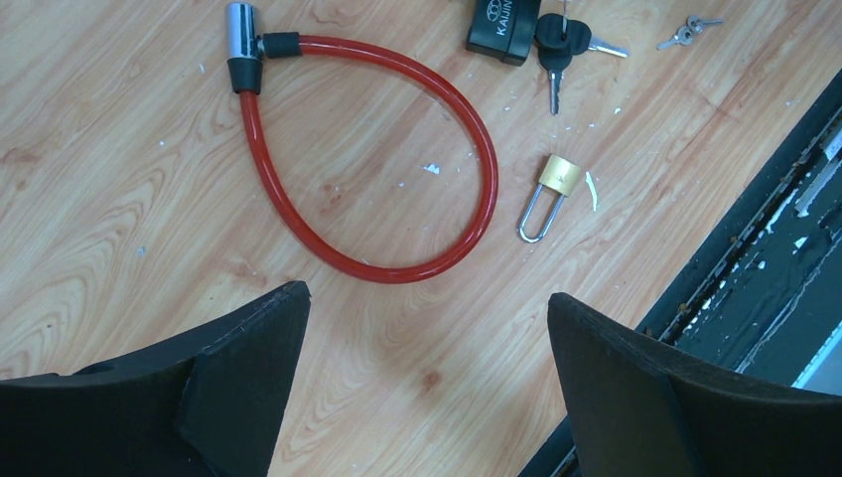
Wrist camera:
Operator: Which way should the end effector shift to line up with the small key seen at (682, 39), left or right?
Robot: Right, judging by the image.
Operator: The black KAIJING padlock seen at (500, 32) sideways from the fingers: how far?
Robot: Should be 5.1 centimetres to the right.
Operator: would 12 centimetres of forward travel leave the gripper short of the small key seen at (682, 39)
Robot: Yes.
